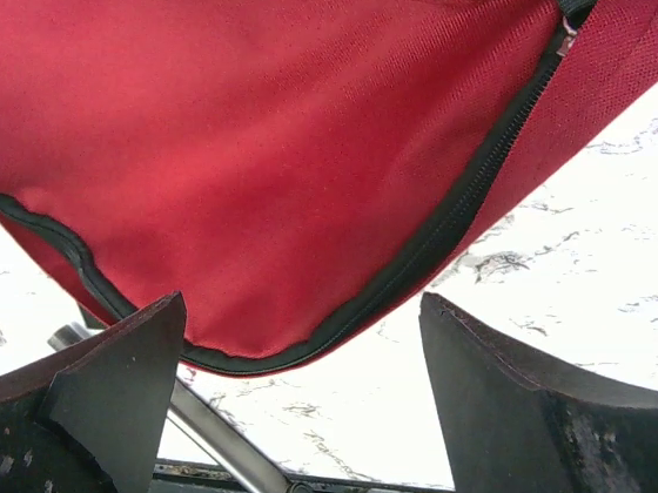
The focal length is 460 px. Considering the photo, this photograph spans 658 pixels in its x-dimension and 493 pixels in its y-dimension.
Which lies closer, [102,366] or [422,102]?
[102,366]

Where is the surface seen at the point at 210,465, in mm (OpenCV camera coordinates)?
(-98, 181, 377)

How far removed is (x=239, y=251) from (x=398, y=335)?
102 millimetres

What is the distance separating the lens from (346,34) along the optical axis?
180 millimetres

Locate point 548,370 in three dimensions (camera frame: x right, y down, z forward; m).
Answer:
(0.040, 0.022, 0.084)

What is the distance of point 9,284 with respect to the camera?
36.9cm

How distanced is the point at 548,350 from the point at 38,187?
0.942ft

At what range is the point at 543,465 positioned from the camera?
0.223 feet

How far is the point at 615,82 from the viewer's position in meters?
0.150

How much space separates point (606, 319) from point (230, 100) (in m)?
0.202

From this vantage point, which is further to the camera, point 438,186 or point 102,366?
point 438,186

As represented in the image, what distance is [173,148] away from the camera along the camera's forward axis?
222mm

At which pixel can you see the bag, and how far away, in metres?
[268,135], 0.207 metres

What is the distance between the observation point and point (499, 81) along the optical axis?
6.84 inches

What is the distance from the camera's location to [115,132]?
225 millimetres

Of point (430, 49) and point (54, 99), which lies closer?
point (430, 49)

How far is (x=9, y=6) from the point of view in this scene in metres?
0.211
